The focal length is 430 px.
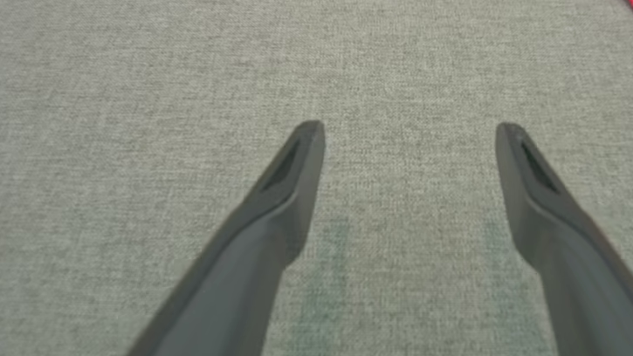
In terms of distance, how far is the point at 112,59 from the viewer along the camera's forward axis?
17.6 cm

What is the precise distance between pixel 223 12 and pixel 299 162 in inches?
4.68

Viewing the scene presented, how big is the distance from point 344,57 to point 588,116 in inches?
3.67

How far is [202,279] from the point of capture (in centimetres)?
7.3

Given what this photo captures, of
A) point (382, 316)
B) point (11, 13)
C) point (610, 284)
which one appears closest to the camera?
point (610, 284)

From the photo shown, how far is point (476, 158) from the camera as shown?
135mm

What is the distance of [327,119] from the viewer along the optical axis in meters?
0.149

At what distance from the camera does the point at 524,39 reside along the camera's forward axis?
6.13 inches

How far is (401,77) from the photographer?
0.154 meters

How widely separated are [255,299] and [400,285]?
0.057m

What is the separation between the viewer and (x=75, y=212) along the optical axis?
146 mm

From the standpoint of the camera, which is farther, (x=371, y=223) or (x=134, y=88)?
(x=134, y=88)

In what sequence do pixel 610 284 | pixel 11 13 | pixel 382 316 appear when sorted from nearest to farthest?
pixel 610 284
pixel 382 316
pixel 11 13

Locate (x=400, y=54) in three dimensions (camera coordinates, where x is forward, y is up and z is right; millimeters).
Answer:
(159, 48, 32)

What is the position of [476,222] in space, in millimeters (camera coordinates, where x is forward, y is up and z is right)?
(126, -14, 48)

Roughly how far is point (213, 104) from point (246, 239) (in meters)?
0.092

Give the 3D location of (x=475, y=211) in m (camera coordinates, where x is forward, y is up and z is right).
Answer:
(0.128, -0.011, 0.049)

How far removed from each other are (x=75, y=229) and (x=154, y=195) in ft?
0.077

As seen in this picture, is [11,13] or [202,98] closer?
[202,98]

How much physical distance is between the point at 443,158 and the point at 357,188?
3.0 cm

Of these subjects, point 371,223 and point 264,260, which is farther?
point 371,223

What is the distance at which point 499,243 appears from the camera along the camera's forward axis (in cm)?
12.3

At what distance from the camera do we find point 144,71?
0.171 m
